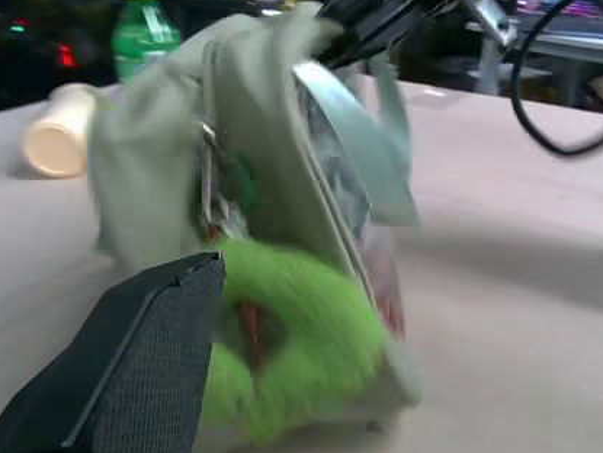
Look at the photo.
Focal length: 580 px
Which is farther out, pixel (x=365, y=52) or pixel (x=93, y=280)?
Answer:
pixel (x=93, y=280)
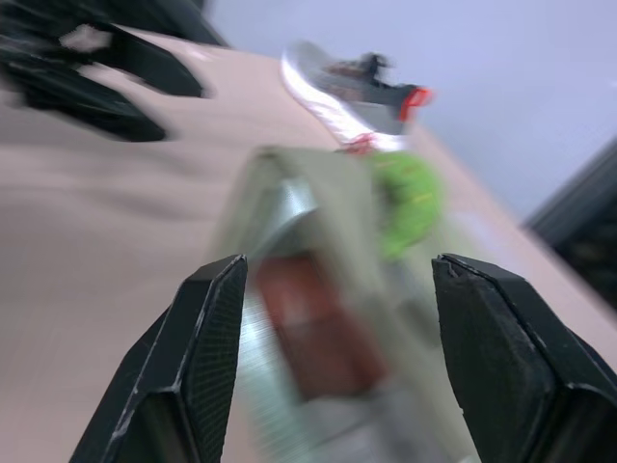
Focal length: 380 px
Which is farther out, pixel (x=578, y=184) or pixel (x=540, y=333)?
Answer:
pixel (x=578, y=184)
